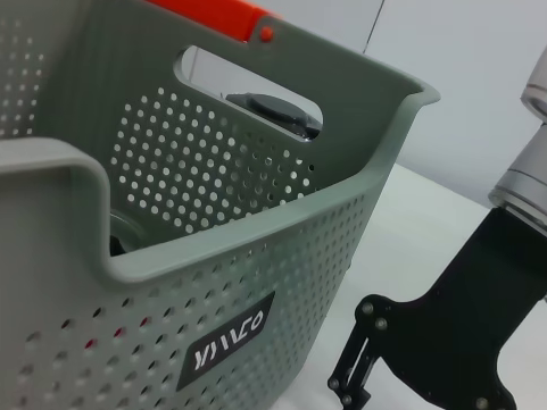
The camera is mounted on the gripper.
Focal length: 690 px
**Say the depth of the surface at (x=166, y=290).
(1) 47.2 centimeters (2) 20.0 centimeters (3) 30.7 centimeters**
2

**Report the depth value at the surface at (x=489, y=295).
(1) 136.5 centimeters (2) 63.1 centimeters (3) 29.2 centimeters (4) 13.5 centimeters**
3

**Estimate depth: the surface at (x=297, y=13).
(1) 7.5 centimeters (2) 16.3 centimeters (3) 35.3 centimeters (4) 76.5 centimeters**
4

